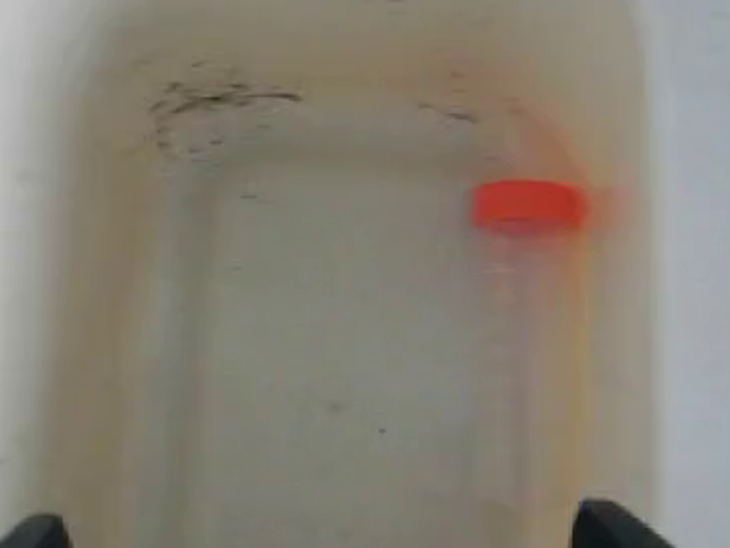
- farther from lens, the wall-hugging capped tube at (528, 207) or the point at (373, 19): wall-hugging capped tube at (528, 207)
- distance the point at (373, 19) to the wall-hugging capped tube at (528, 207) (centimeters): 8.3
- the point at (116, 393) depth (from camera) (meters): 0.348
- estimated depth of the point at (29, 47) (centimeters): 25.9
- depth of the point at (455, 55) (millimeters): 296
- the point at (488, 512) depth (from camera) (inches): 12.6
